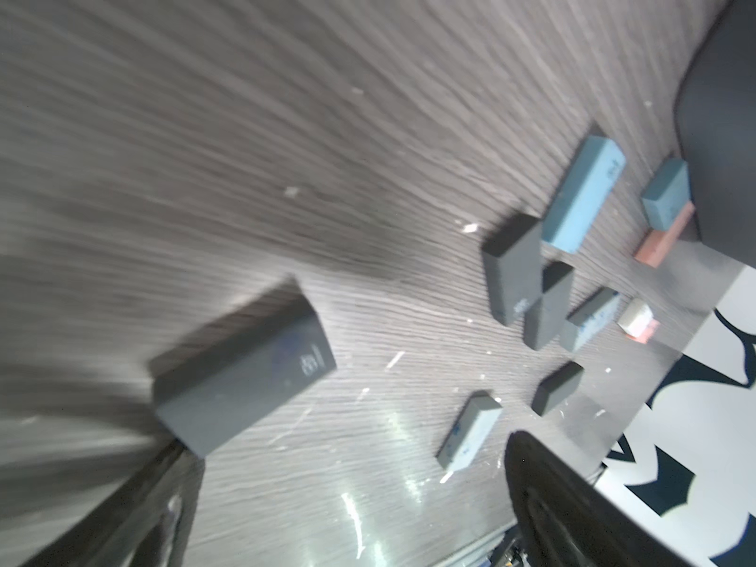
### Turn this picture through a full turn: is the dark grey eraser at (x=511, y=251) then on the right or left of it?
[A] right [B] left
A

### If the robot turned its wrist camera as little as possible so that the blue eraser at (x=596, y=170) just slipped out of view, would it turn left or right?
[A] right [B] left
B

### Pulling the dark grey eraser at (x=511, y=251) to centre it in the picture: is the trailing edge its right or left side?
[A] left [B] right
B

